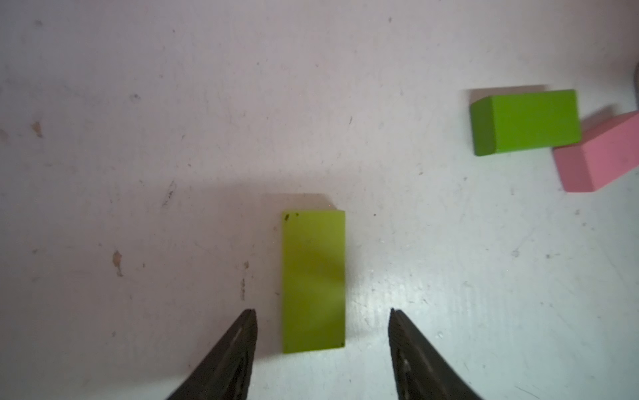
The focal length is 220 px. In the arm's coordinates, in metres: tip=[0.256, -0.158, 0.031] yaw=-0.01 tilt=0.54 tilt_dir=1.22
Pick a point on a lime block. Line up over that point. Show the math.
Lime block: pixel (313, 277)
Going straight down, the gripper lands at: (318, 316)
Error right in the picture ≈ -0.003 m
Error up in the picture ≈ 0.017 m
Picture right, in the arm's axes = (cos(yaw), sin(yaw)) = (cos(-0.01), sin(-0.01)) = (1.000, -0.010)
Picture up, in the arm's axes = (-sin(yaw), cos(yaw)) = (0.010, 1.000)
Move = error right * picture right + error up * picture up = -0.003 * (1.000, -0.010) + 0.017 * (0.010, 1.000) = (-0.003, 0.017) m
Target = tip + move = (0.256, -0.158) + (-0.003, 0.017) = (0.253, -0.141) m
Length of the move = sqrt((-0.003)^2 + 0.017^2) = 0.017 m
Already lined up (within 0.02 m)? 0.017 < 0.02, so yes
